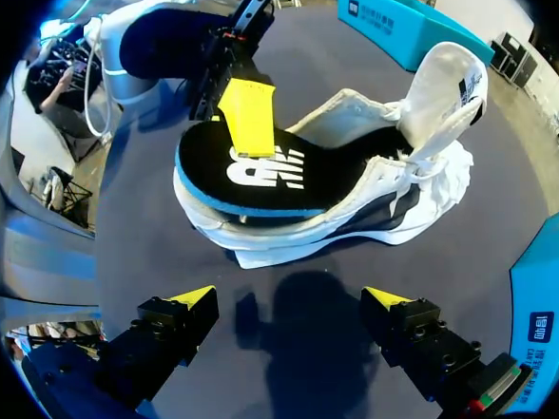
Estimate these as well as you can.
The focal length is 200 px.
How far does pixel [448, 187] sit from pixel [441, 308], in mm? 138
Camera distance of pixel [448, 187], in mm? 123
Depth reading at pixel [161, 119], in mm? 296
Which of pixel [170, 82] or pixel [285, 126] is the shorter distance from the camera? pixel [285, 126]
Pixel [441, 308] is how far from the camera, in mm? 148
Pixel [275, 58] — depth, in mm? 311
